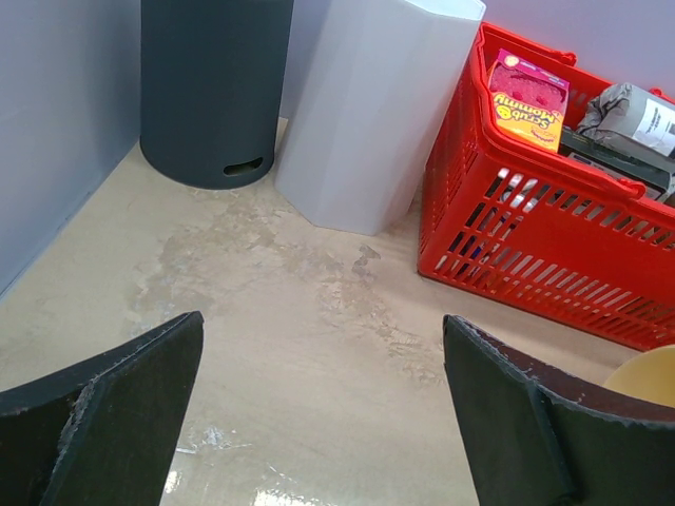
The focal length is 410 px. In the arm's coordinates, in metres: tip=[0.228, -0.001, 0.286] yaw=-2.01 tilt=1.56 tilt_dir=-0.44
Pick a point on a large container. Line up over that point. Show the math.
Large container: at (390, 57)
Going straight down, the gripper lands at: (245, 488)
Offset right in the image ≈ 0.069 m
Offset up in the image ≈ 0.342 m
Image right, in the arm's axes = (cos(yaw), sin(yaw)) = (cos(-2.01), sin(-2.01)) = (-0.425, -0.905)
Image up, in the arm's axes = (-sin(yaw), cos(yaw)) = (0.905, -0.425)
Move = offset right × image right + offset up × image up = 0.069 × (-0.425, -0.905) + 0.342 × (0.905, -0.425) = (0.280, -0.208) m
Target = tip + move = (0.228, -0.001) + (0.280, -0.208) = (0.508, -0.209) m
Length of the move = √(0.280² + (-0.208)²) = 0.349 m
Lined up before moving (within 0.02 m)? 0.349 ≥ 0.02, so no
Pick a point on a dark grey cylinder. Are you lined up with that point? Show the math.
Dark grey cylinder: at (212, 53)
Going straight down, the gripper lands at: (245, 488)
Offset right in the image ≈ -0.108 m
Offset up in the image ≈ 0.364 m
Image right, in the arm's axes = (cos(yaw), sin(yaw)) = (cos(-2.01), sin(-2.01)) = (-0.425, -0.905)
Image up, in the arm's axes = (-sin(yaw), cos(yaw)) = (0.905, -0.425)
Move = offset right × image right + offset up × image up = -0.108 × (-0.425, -0.905) + 0.364 × (0.905, -0.425) = (0.375, -0.057) m
Target = tip + move = (0.228, -0.001) + (0.375, -0.057) = (0.603, -0.058) m
Length of the move = √(0.375² + (-0.057)²) = 0.379 m
Lined up (within 0.02 m)? 0.379 ≥ 0.02, so no
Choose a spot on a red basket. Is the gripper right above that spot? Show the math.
Red basket: at (528, 229)
Going straight down, the gripper lands at: (245, 488)
Offset right in the image ≈ 0.259 m
Offset up in the image ≈ 0.239 m
Image right, in the arm's axes = (cos(yaw), sin(yaw)) = (cos(-2.01), sin(-2.01)) = (-0.425, -0.905)
Image up, in the arm's axes = (-sin(yaw), cos(yaw)) = (0.905, -0.425)
Move = offset right × image right + offset up × image up = 0.259 × (-0.425, -0.905) + 0.239 × (0.905, -0.425) = (0.106, -0.336) m
Target = tip + move = (0.228, -0.001) + (0.106, -0.336) = (0.334, -0.337) m
Length of the move = √(0.106² + (-0.336)²) = 0.352 m
Lined up (within 0.02 m)? 0.352 ≥ 0.02, so no
